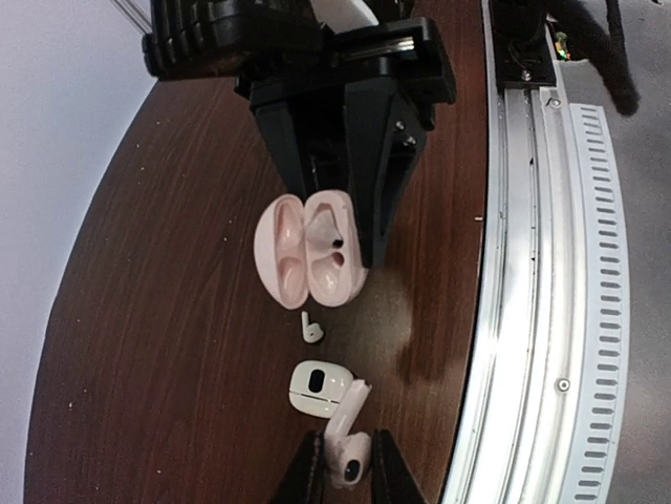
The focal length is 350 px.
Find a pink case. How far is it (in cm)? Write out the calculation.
Pixel: (297, 256)
Edges: (255, 255), (358, 245)
Size in pixels = √((358 − 255)² + (255 − 245)²) = 103 px
Physical size ≈ 4.3 cm
Depth = focal length × physical size ÷ size in pixels = 350 × 4.3 ÷ 103 = 14.6 cm
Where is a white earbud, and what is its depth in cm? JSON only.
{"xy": [346, 450], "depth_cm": 8.2}
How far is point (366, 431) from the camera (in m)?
0.262
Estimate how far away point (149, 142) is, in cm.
56.3
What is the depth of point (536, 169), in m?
0.286
